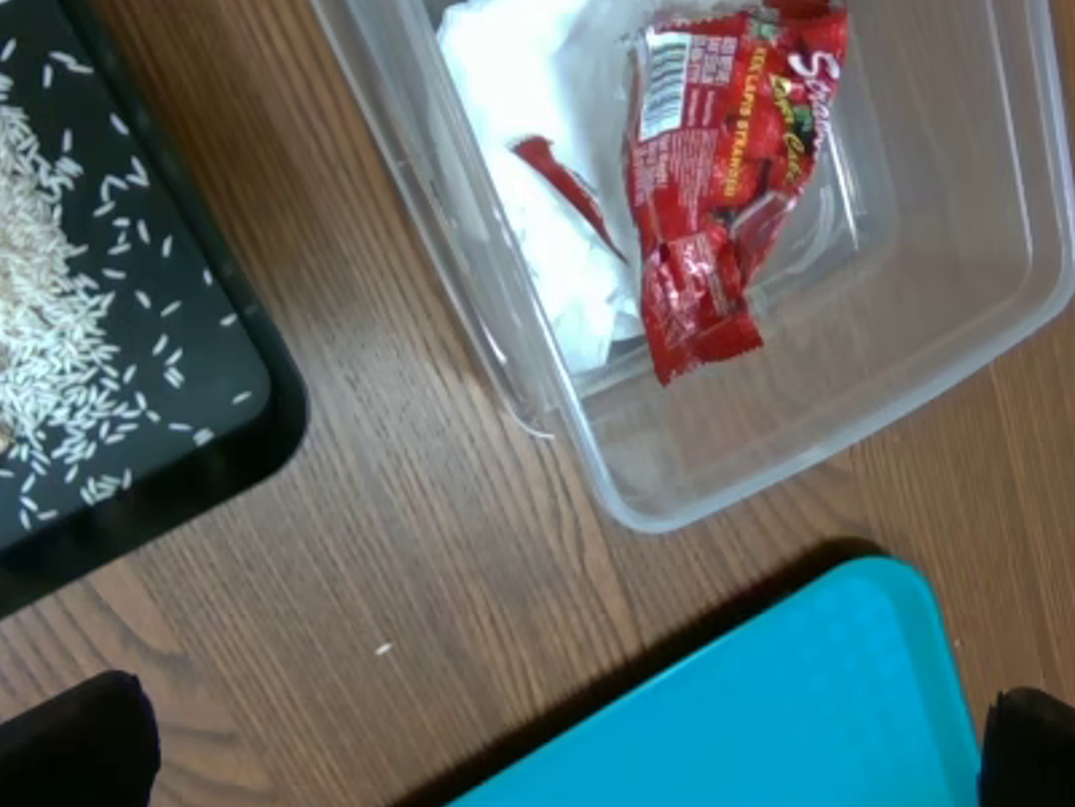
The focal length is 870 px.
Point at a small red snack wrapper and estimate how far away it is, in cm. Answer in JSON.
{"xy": [738, 73], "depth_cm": 26.7}
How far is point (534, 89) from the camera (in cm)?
28.3
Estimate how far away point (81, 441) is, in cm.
28.4
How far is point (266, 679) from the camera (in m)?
0.327
